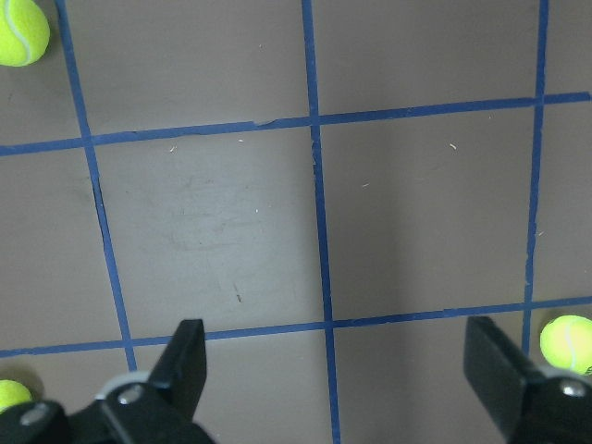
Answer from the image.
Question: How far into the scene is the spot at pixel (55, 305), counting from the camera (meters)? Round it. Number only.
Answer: 0.49

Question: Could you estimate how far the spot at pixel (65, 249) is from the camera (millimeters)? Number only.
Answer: 478

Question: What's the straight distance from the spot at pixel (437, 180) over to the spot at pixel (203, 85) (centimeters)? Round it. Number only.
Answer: 27

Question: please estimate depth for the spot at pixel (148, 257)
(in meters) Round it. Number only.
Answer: 0.48

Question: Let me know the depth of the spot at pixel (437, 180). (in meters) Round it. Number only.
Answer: 0.47

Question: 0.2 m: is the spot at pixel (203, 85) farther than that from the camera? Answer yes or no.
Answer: yes

